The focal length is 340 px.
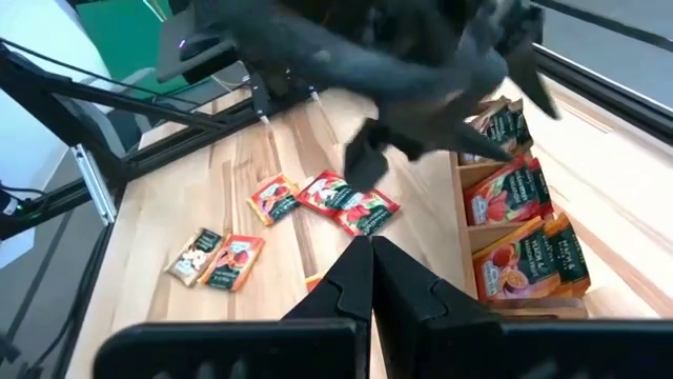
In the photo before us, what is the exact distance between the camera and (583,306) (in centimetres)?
22.5

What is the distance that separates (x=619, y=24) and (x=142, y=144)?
7.700 feet

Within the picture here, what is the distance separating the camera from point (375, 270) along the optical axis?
86mm

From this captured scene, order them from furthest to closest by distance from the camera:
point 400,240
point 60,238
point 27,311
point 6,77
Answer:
point 60,238 > point 27,311 > point 6,77 > point 400,240

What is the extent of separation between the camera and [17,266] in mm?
2157

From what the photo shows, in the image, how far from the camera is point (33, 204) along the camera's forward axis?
0.695m

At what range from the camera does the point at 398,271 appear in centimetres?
7.8

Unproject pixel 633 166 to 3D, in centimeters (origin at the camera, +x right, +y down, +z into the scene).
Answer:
(29.6, -2.3, 34.4)

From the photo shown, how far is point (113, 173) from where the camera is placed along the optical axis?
2.133ft

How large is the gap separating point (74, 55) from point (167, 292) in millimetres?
3338

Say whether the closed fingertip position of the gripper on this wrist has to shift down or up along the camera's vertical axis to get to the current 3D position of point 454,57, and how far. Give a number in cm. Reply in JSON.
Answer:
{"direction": "up", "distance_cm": 7.0}

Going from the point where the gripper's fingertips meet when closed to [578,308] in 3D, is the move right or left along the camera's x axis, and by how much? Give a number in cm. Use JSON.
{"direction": "right", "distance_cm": 14.6}

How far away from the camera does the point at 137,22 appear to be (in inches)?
112.61

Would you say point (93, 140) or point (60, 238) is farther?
point (60, 238)

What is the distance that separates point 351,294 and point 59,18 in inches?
149.74

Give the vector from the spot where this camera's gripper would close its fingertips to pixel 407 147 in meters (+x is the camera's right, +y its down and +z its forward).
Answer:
(0.032, -0.046, 0.117)

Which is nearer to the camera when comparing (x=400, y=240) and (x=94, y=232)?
(x=400, y=240)

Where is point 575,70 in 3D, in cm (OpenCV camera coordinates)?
(30.9, -15.8, 44.8)

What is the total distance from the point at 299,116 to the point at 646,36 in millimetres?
2023

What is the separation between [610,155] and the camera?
1.189 ft

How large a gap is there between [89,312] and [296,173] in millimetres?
343

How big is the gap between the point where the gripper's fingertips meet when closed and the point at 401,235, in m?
0.282

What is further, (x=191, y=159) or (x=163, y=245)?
(x=191, y=159)

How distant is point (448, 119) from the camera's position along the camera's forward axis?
15.2cm

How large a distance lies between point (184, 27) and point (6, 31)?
2.376m

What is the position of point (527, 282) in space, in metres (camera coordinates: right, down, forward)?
(0.142, 0.071, 0.261)

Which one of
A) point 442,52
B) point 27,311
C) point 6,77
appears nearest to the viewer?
point 442,52
